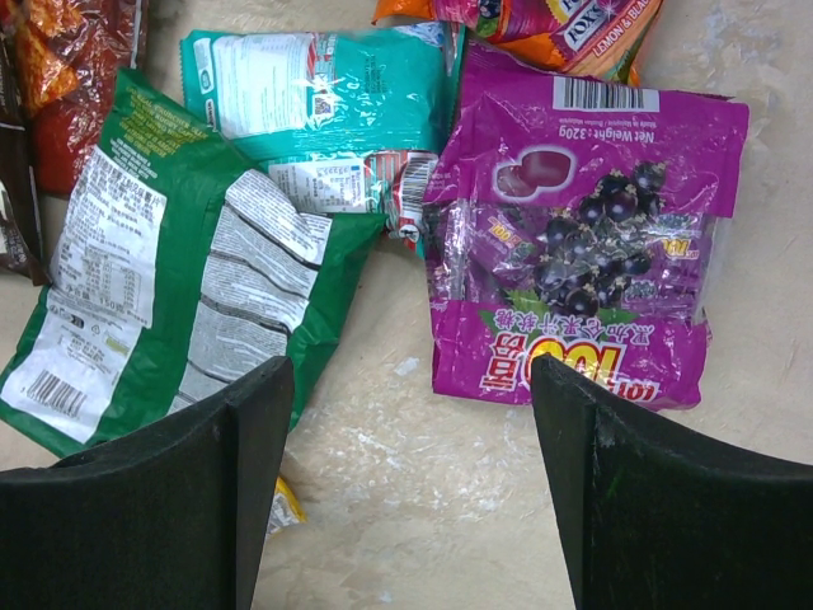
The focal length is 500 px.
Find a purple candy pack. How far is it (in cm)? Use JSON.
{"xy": [579, 200], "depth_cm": 23.6}
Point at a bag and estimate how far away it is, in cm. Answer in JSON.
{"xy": [193, 276], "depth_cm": 27.1}
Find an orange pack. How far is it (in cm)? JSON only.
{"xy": [574, 37], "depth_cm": 25.4}
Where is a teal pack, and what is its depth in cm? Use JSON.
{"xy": [343, 113], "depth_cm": 26.3}
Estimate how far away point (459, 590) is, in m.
0.311
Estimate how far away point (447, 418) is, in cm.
30.5
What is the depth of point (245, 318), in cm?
27.6
